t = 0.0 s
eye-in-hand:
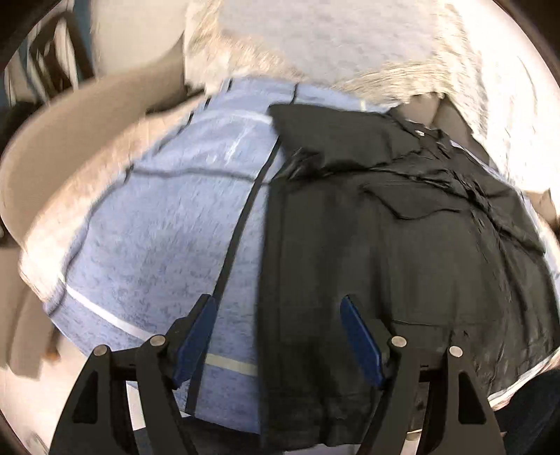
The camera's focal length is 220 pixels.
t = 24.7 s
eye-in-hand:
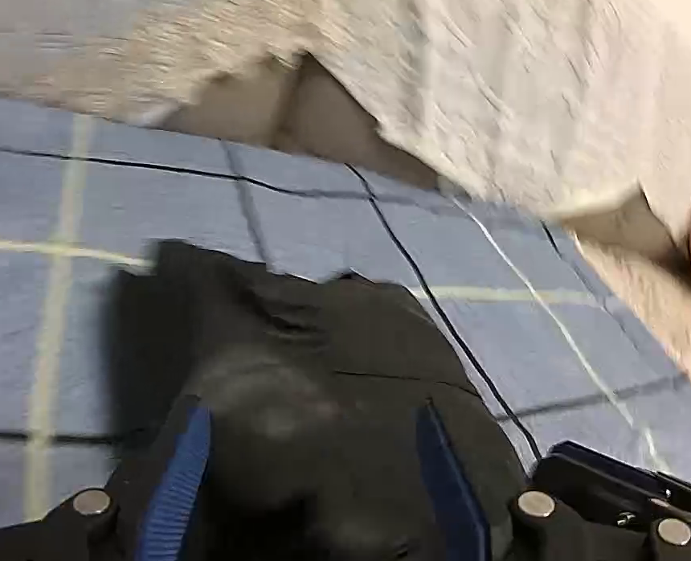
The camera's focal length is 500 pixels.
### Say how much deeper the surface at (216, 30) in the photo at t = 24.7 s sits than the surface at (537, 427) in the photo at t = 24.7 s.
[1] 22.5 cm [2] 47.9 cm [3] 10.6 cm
3

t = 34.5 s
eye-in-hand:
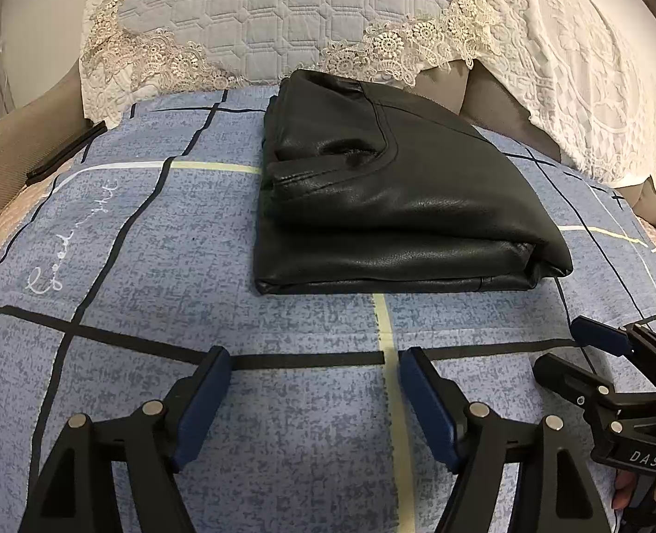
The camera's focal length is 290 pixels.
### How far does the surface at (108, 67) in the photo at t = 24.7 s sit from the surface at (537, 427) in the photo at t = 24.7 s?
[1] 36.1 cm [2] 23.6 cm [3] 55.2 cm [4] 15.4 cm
3

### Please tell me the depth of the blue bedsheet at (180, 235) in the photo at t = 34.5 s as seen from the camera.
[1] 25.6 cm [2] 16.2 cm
2

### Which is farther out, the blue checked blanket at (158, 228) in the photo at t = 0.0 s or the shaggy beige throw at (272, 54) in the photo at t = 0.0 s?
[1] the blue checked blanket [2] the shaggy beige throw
2

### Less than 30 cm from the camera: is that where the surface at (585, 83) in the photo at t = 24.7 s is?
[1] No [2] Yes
1

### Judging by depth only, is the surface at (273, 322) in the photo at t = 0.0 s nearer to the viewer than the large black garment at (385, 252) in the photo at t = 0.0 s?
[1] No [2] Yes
2

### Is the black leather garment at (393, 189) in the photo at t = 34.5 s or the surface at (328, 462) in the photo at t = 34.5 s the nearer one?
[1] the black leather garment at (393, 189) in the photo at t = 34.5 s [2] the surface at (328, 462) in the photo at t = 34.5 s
2

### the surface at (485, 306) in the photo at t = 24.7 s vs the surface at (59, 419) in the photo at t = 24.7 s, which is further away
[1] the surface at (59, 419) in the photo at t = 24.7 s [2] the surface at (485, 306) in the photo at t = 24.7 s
2

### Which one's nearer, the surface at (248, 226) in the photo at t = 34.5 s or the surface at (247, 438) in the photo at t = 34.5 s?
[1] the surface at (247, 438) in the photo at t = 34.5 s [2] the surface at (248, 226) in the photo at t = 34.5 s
1

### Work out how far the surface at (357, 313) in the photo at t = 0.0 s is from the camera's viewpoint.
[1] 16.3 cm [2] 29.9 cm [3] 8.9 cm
3

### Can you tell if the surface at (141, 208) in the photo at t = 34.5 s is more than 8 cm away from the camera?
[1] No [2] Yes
2

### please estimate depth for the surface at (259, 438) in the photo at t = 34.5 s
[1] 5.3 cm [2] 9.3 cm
2

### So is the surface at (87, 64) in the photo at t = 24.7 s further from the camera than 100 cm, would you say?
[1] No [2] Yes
1

